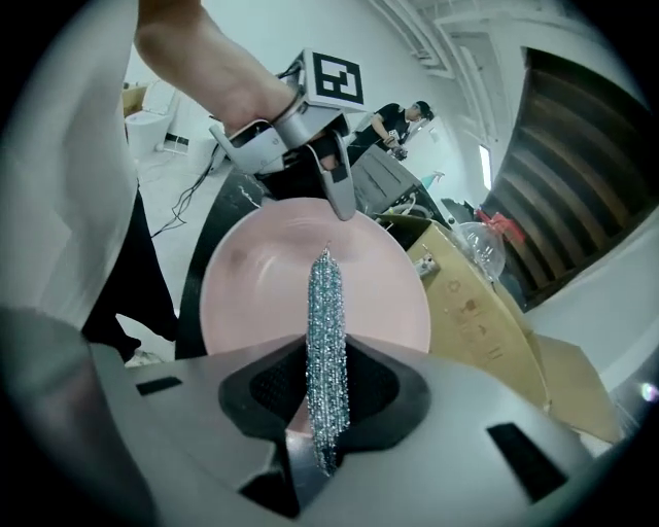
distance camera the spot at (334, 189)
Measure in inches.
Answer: That's 6.6 in.
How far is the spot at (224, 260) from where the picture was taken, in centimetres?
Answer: 12.2 cm from the camera.
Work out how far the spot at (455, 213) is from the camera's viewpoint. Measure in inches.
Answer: It's about 41.4 in away.
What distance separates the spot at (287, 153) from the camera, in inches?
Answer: Somewhere near 5.8 in.
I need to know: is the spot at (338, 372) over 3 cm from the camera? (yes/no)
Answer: Yes.
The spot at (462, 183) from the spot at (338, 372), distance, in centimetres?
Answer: I get 411.0 cm.
